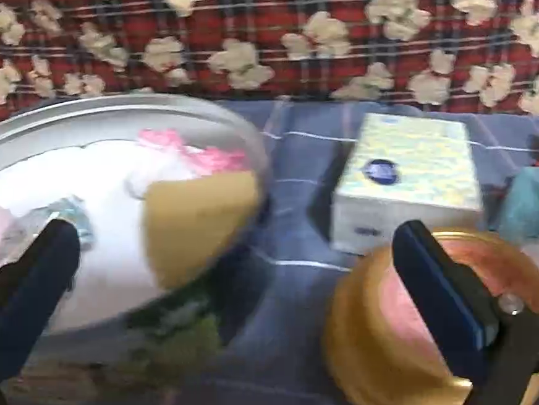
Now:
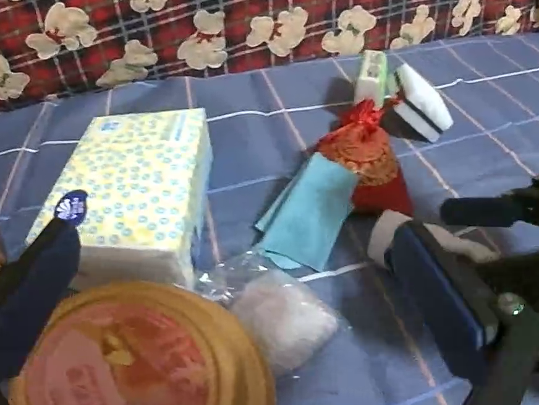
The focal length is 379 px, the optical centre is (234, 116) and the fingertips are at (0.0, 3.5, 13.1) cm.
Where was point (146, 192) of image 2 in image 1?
[448, 169]
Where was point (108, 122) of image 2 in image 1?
[386, 118]
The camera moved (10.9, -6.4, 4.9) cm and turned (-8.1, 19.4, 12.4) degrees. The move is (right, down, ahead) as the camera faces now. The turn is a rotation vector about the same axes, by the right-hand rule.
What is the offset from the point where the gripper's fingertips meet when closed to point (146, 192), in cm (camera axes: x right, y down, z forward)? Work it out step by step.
Same point in image 1: (448, 169)
Lens distortion: too large to triangulate
Depth by eye: about 20.4 cm
Right of the camera: about -4.9 cm
Down from the camera: about 4.3 cm
Offset = (right, down, depth) - fingertips = (-4.9, 4.3, 20.4) - (0.0, 3.5, 13.1) = (-4.9, 0.8, 7.3) cm
Is that point where the fingertips would close? no
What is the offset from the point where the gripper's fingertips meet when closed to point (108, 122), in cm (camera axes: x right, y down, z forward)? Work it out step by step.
Same point in image 1: (386, 118)
Lens distortion: too large to triangulate
Depth by eye: about 27.2 cm
Right of the camera: about -9.4 cm
Down from the camera: about 0.5 cm
Offset = (right, down, depth) - fingertips = (-9.4, 0.5, 27.2) - (0.0, 3.5, 13.1) = (-9.4, -3.0, 14.1) cm
Is that point where the fingertips would close? no
